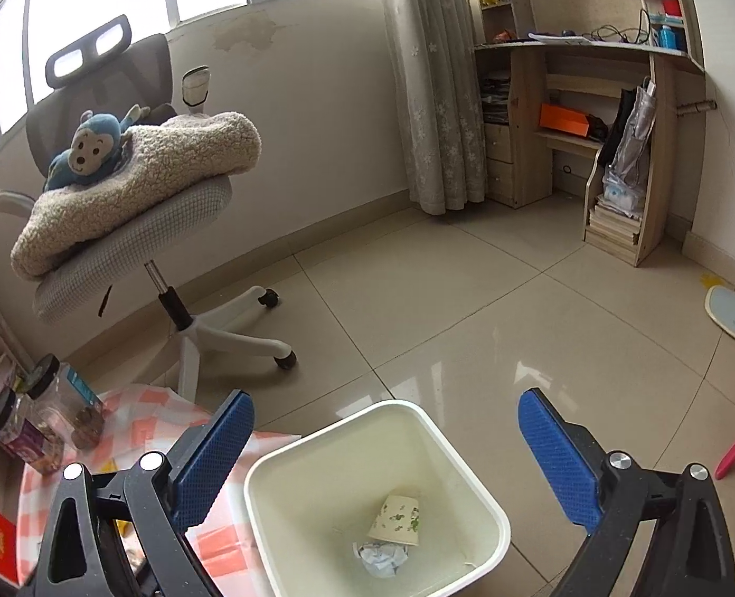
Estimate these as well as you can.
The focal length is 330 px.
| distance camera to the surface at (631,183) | 68.8 cm |
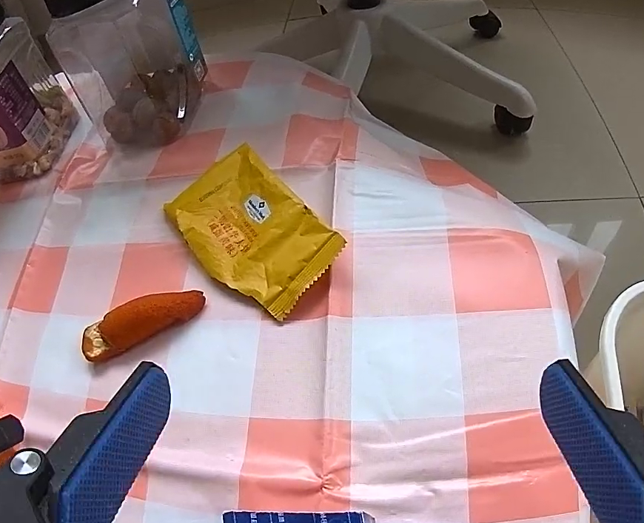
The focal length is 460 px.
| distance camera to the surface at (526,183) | 59.6 cm |
